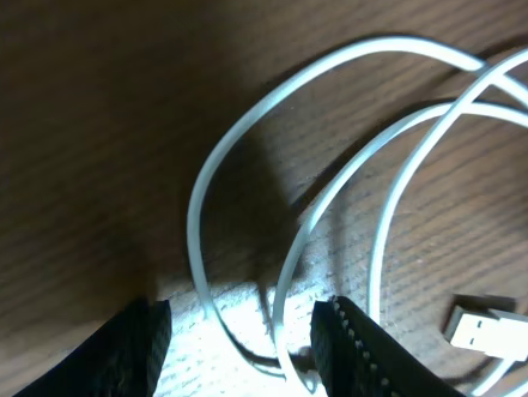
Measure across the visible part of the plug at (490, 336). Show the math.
Real span ≈ 1.5 cm
Opposite edges: (487, 355), (496, 311)
Span in the image = √((496 − 487)² + (355 − 311)²) = 45 px
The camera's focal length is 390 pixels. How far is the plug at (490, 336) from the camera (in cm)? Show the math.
Distance from the camera = focal length × real span ÷ span in the image = 390 × 1.5 ÷ 45 = 13.0 cm
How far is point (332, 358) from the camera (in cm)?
9.1
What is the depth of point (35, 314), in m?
0.10
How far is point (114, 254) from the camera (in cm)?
9.6
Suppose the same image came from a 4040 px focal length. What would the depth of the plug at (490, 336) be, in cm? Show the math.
Distance from the camera = focal length × real span ÷ span in the image = 4040 × 1.5 ÷ 45 = 134.7 cm
